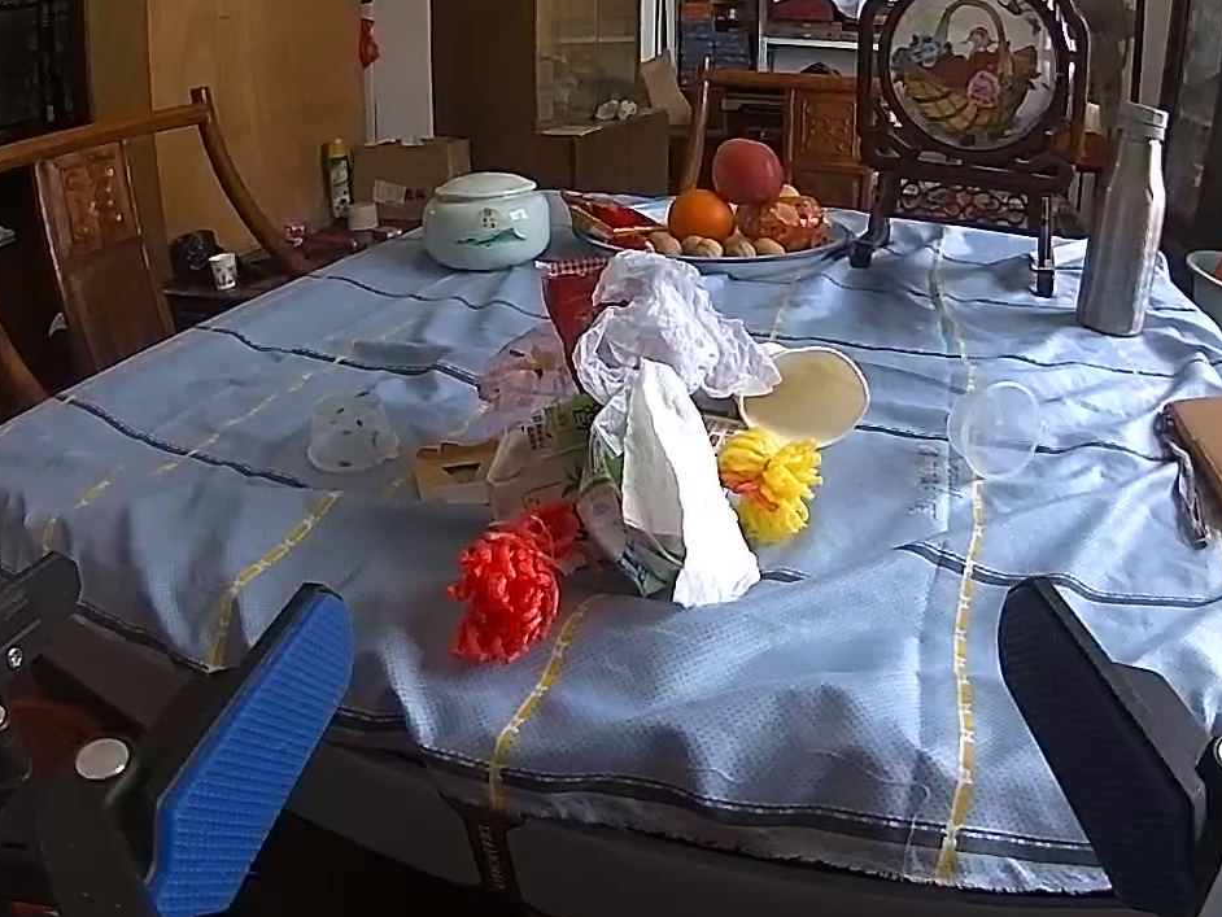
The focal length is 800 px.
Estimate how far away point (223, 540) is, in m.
0.332
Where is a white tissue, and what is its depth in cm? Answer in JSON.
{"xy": [672, 490], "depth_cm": 30.4}
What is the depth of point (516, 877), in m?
0.251
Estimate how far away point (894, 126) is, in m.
0.841
